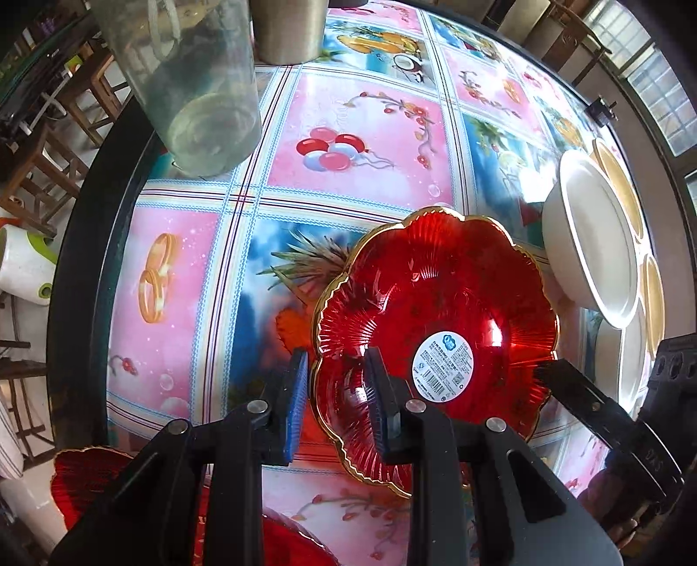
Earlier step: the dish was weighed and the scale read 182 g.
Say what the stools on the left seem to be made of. Wood
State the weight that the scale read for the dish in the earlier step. 182 g
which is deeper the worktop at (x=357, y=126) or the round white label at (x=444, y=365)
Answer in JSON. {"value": "worktop"}
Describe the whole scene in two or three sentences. A table with a colorful, patterned covering holds a red scalloped dish with a gold rim, with part of another red dish at the lower left. White bowls sit along the right side, and a clear container and a metallic cylinder stand near the top left. Black gripper parts reach in from the bottom, and wooden stools are visible on the floor to the left.
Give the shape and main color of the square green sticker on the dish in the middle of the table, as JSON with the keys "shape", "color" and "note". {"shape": "round", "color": "white", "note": "The sticker is round and mostly white, not square and green."}
